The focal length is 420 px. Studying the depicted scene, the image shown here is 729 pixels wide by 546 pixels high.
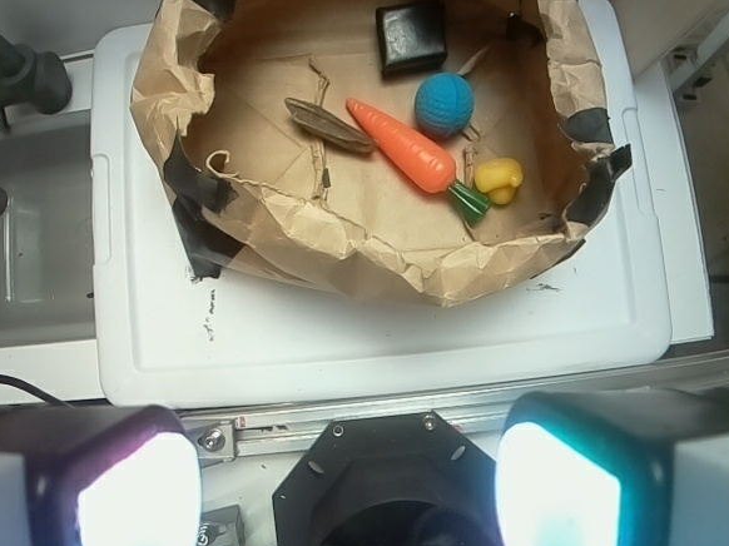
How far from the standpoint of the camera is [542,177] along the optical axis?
298mm

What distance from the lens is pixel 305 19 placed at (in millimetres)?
307

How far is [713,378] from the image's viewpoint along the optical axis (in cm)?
34.1

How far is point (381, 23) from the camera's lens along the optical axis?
0.301m

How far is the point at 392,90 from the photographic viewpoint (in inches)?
12.39

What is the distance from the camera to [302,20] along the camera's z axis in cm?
30.7

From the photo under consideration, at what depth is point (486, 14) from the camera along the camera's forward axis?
1.012ft

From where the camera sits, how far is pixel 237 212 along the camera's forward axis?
0.659ft
